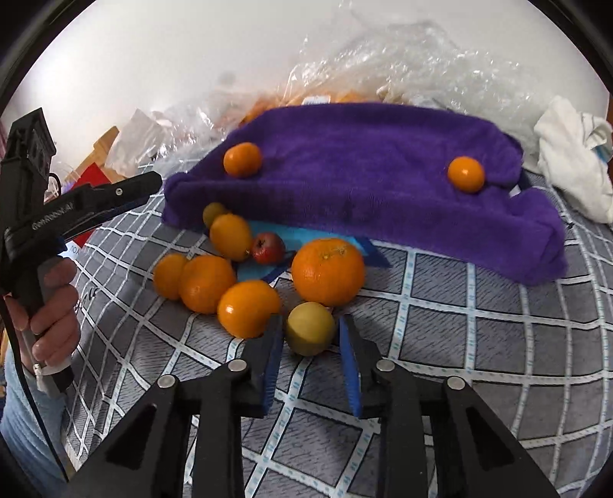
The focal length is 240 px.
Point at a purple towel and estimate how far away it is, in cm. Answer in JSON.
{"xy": [364, 161], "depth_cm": 21.9}
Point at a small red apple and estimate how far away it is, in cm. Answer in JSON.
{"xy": [268, 247], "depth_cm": 15.4}
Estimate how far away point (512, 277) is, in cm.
11.4
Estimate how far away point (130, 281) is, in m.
0.185
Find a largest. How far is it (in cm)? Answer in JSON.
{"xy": [328, 271], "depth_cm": 12.1}
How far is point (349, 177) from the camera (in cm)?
20.5
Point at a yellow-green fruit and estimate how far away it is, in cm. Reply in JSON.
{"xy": [309, 328], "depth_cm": 10.9}
